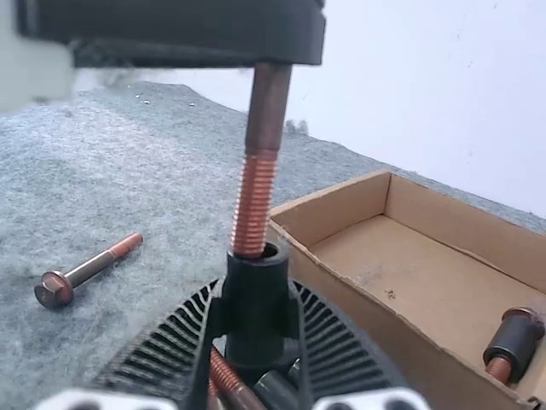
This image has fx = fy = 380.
Question: is point 119,91 closer than 40in to the camera
True or false?
Answer: true

Question: point 505,280 or point 390,55 nearer to camera
Answer: point 505,280

Question: Which one is deeper in the image, point 91,250 or point 203,330?
Answer: point 91,250

